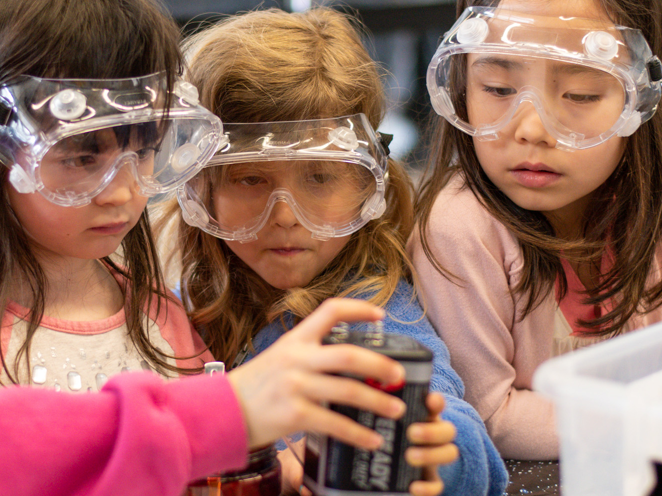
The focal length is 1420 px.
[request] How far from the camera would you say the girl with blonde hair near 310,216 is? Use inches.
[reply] About 44.8 in.
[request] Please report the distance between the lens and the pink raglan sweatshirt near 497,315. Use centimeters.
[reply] About 116.3 cm.
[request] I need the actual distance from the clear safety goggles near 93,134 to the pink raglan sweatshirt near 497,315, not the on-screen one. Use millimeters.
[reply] About 384 mm.
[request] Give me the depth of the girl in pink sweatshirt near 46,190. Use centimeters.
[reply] About 98.2 cm.
